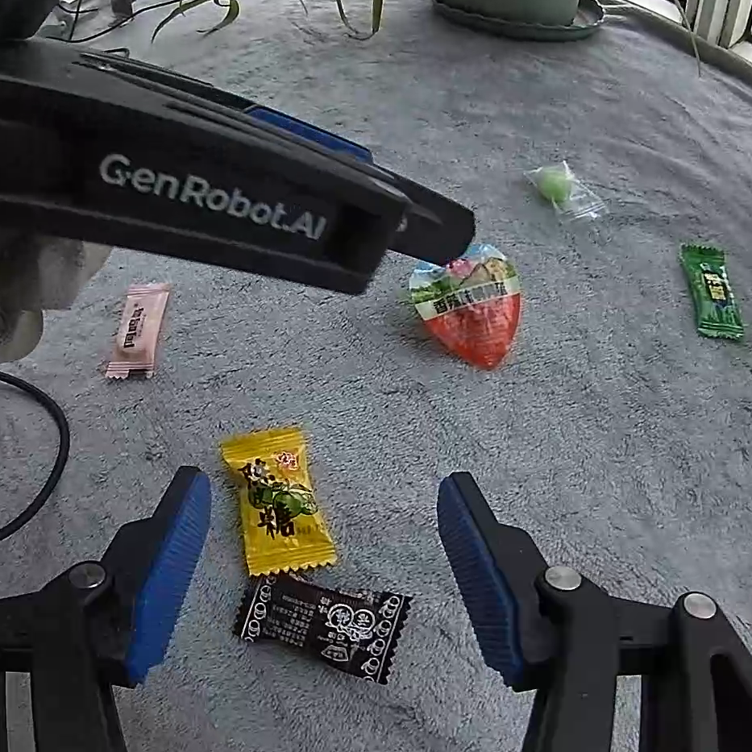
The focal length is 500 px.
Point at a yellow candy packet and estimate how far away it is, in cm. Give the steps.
Location: (283, 526)
Edge pixels: (240, 509), (312, 493)
Size in the image = sqrt((312 - 240)**2 + (509 - 493)**2) = 74 px
Real size ~ 2.4 cm
Distance from the camera = focal length * real size / size in the image = 500 * 2.4 / 74 = 16.2 cm
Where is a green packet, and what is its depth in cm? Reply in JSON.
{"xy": [704, 264], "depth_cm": 17.1}
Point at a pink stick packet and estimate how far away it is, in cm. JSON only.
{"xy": [144, 305], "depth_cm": 21.1}
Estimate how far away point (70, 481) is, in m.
0.174
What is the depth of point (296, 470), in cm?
15.8
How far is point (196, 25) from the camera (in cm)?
39.0
